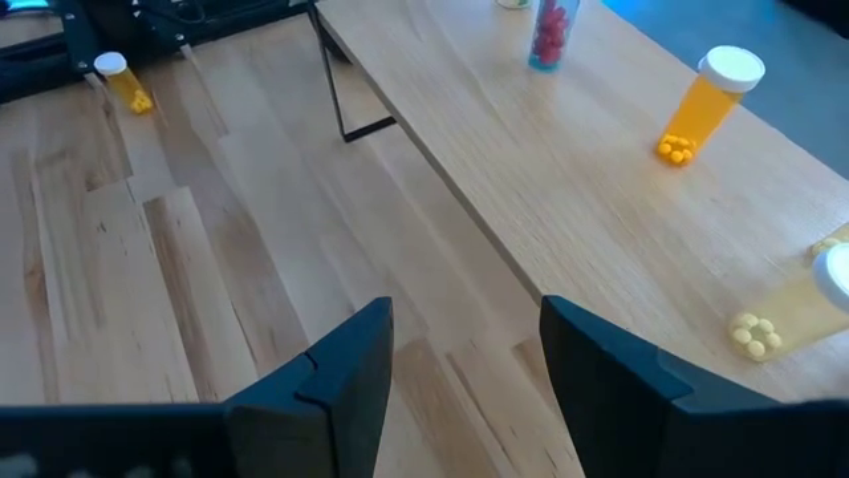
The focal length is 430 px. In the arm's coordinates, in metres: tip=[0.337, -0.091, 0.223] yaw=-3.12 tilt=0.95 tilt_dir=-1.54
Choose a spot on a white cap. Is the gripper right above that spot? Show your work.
White cap: pixel (732, 67)
Spot straight below the gripper: (452, 451)
Gap right in the image ≈ 0.130 m
Gap up in the image ≈ 0.134 m
Image right, in the arm's axes = (cos(yaw), sin(yaw)) = (cos(-3.12), sin(-3.12)) = (-1.000, -0.022)
Image up, in the arm's axes = (-sin(yaw), cos(yaw)) = (0.022, -1.000)
Move = gap right × image right + gap up × image up = 0.130 × (-1.000, -0.022) + 0.134 × (0.022, -1.000) = (-0.127, -0.137) m
New position = tip + move = (0.337, -0.091) + (-0.127, -0.137) = (0.210, -0.228) m
Distance to move = √((-0.127)² + (-0.137)²) = 0.187 m
Lined up (within 0.02 m)? 0.187 ≥ 0.02, so no
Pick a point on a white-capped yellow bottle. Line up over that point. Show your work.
White-capped yellow bottle: pixel (800, 314)
Spot straight below the gripper: (452, 451)
Gap right in the image ≈ 0.127 m
Gap up in the image ≈ 0.021 m
Image right, in the arm's axes = (cos(yaw), sin(yaw)) = (cos(-3.12), sin(-3.12)) = (-1.000, -0.022)
Image up, in the arm's axes = (-sin(yaw), cos(yaw)) = (0.022, -1.000)
Move = gap right × image right + gap up × image up = 0.127 × (-1.000, -0.022) + 0.021 × (0.022, -1.000) = (-0.127, -0.024) m
New position = tip + move = (0.337, -0.091) + (-0.127, -0.024) = (0.210, -0.115) m
Distance to move = √((-0.127)² + (-0.024)²) = 0.129 m
Lined up already (within 0.02 m)? 0.129 ≥ 0.02, so no
